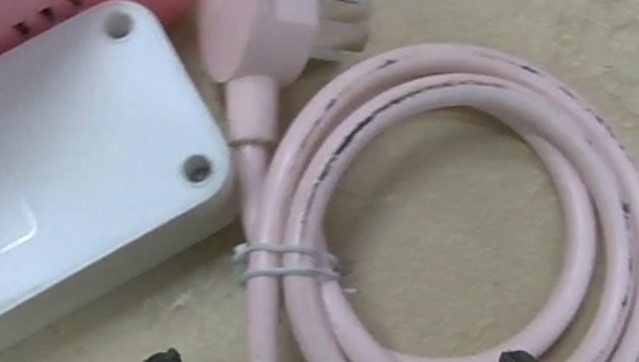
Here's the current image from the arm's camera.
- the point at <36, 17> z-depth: 0.154 meters
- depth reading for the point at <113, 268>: 0.154 meters
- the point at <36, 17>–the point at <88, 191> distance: 0.039 meters
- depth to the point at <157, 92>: 0.151 meters
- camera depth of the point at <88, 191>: 0.146 meters
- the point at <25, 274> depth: 0.143 meters
